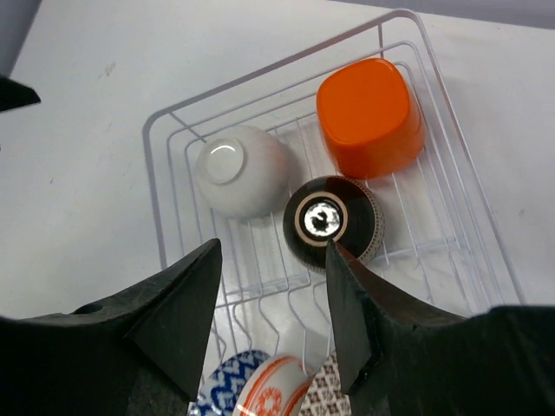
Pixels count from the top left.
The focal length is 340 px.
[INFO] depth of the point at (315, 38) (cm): 46.3
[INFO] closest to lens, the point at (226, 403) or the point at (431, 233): point at (226, 403)
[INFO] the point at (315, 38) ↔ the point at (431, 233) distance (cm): 29.9
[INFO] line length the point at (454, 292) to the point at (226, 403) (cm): 25.5
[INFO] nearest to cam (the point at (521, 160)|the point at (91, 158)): point at (521, 160)
